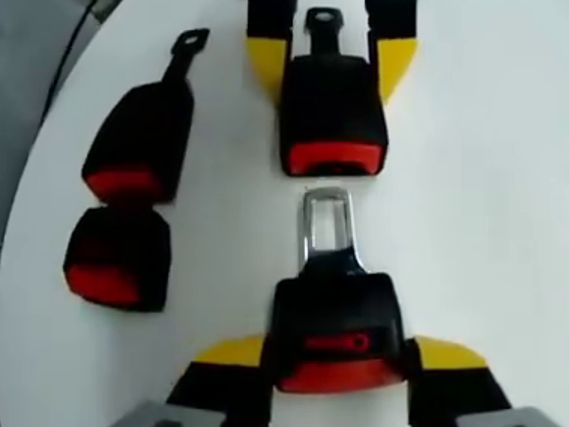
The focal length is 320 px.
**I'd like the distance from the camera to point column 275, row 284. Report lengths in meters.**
about 0.142 m

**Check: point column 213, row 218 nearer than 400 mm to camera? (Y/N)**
Y

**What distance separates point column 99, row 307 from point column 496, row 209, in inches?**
about 8.6 in

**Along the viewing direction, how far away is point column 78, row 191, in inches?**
about 6.9 in

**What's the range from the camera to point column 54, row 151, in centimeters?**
about 19.5 cm

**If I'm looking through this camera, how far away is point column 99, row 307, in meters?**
about 0.145 m

